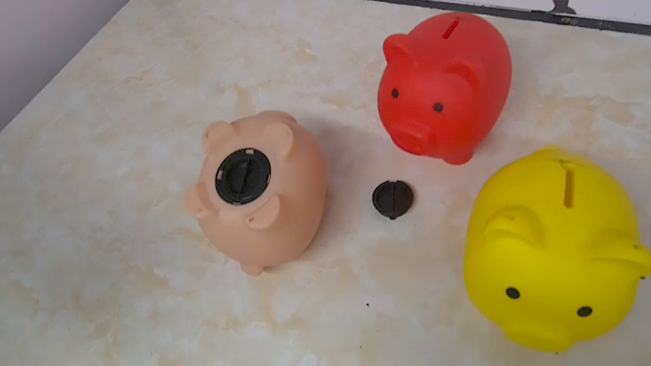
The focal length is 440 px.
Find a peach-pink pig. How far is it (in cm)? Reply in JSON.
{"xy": [270, 221], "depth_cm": 30.7}
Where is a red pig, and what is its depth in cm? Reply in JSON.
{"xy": [445, 90], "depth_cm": 33.5}
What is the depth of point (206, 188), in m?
0.334
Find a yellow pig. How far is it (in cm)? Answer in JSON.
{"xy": [553, 254], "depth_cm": 24.3}
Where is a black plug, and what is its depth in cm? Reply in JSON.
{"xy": [243, 175], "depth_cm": 33.2}
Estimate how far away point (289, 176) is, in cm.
32.4
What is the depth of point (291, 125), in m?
0.350
